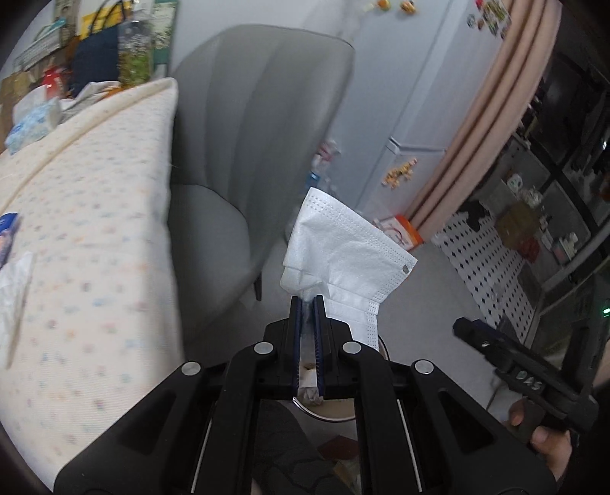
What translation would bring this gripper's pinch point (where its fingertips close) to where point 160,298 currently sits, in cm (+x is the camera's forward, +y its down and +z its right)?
(1.6, 0.5, -10.6)

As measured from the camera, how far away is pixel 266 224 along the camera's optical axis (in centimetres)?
44.7

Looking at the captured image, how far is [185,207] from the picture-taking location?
0.551 m

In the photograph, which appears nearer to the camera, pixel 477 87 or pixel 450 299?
pixel 477 87

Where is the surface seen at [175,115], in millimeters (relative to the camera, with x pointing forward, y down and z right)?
(468, -330, -331)

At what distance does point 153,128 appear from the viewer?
0.254m

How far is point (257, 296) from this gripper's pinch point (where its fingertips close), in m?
0.792

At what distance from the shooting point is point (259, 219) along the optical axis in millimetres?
477

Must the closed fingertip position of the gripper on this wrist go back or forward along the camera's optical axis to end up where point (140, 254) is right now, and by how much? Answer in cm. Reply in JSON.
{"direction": "forward", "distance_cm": 1.9}

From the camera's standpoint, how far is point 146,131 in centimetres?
24.6

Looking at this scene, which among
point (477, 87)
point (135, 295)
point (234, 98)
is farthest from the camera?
point (477, 87)

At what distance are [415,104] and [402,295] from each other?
0.878m

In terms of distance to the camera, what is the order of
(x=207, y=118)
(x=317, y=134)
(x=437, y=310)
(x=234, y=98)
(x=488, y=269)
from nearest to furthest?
(x=317, y=134)
(x=234, y=98)
(x=207, y=118)
(x=437, y=310)
(x=488, y=269)

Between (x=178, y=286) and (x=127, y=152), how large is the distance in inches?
11.93

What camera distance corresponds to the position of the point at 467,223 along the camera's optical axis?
1729 millimetres

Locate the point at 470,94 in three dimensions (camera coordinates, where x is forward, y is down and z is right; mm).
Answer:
(672, -656, 724)

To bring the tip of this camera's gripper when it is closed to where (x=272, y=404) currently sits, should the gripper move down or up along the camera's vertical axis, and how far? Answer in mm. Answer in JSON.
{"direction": "down", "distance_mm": 228}

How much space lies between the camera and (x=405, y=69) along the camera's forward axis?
1.940ft

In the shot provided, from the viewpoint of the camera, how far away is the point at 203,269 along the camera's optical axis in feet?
1.538

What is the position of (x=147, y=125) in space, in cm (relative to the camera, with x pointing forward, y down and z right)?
(25.5, -17.5, -23.3)

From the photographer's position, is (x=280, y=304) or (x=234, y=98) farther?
(x=280, y=304)

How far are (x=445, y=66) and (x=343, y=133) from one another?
57.0cm

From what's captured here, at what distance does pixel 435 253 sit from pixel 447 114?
0.907 metres

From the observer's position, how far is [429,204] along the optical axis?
116.1cm

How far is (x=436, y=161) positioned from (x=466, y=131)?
0.237 m

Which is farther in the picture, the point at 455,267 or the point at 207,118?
the point at 455,267

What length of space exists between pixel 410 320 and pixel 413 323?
2.3cm
